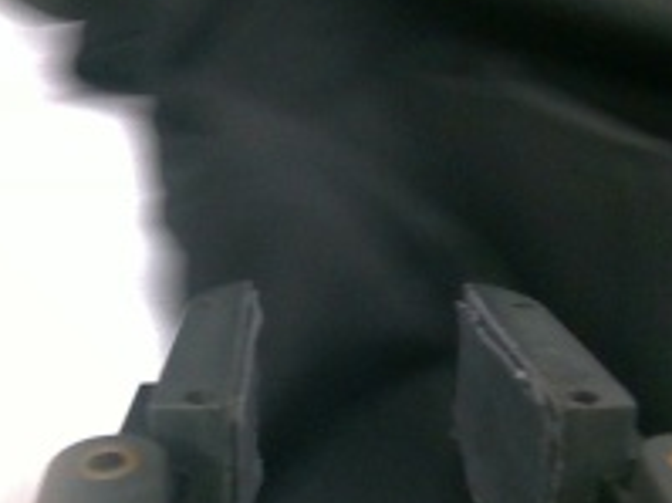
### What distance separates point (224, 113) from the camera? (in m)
About 0.209 meters.

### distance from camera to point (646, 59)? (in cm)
About 21.5 centimeters.

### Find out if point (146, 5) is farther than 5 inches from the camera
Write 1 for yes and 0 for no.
1

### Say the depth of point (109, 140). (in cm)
About 21.1 centimeters.

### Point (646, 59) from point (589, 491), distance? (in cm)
About 17.5 centimeters.

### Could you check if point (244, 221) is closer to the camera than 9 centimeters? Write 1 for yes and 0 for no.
0

